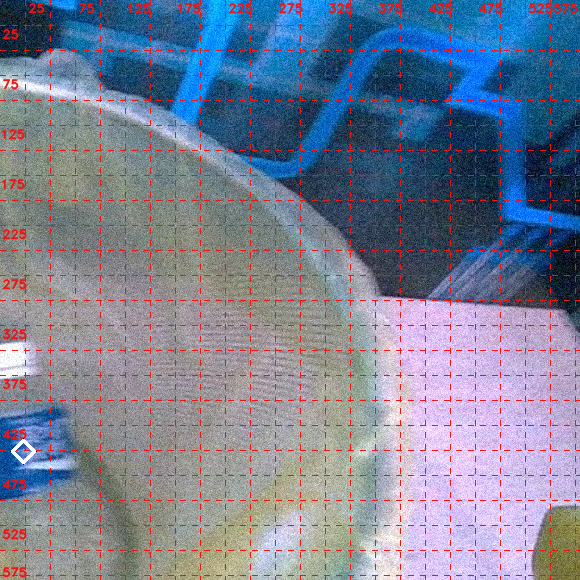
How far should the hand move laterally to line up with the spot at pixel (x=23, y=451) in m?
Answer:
Left by 0.128 metres.
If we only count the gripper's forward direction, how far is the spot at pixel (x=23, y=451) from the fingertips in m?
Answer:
0.241 metres.
